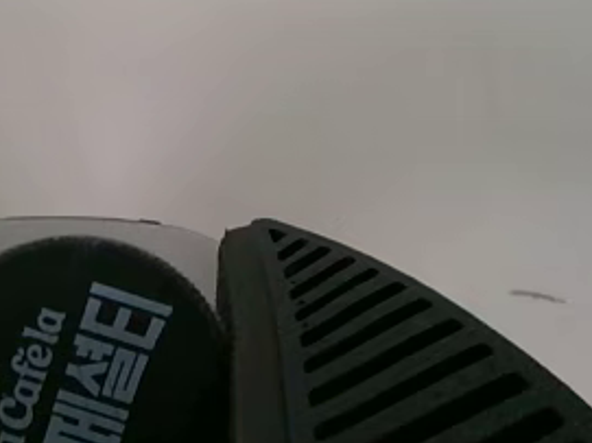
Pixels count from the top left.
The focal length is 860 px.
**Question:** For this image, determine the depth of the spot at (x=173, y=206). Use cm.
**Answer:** Approximately 34.0 cm

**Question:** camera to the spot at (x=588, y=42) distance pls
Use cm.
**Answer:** Approximately 40.7 cm

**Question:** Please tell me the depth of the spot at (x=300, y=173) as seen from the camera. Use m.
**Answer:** Approximately 0.357 m

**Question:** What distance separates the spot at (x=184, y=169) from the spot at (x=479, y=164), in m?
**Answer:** Approximately 0.126 m

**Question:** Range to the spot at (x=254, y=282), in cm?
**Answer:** Approximately 10.8 cm

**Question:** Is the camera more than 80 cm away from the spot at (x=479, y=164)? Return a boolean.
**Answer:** False

